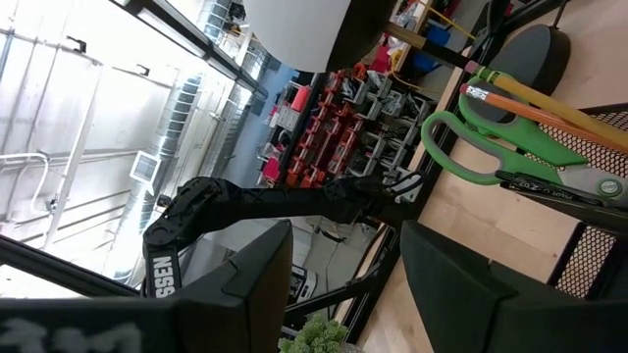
In the direction the gripper is pointing, how far off is the orange pencil at [522, 109] (centimeters)? Number only.

10.7

Robot, is the scissors at [583, 177] under 40 cm from your finger tips?

yes

Identify whether the orange pencil at [522, 109] is left or right of the gripper in the image.

right

